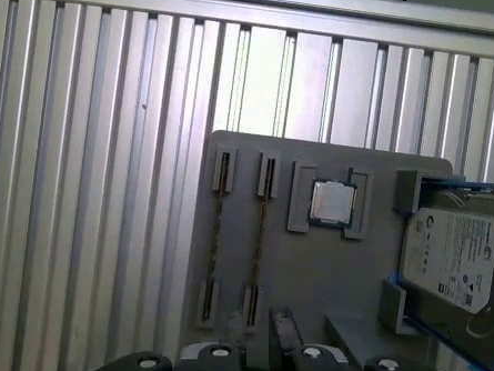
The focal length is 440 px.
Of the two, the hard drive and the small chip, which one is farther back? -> The small chip is more distant.
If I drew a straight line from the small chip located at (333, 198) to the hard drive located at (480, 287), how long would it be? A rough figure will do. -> 5 inches
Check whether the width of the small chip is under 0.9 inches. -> nope
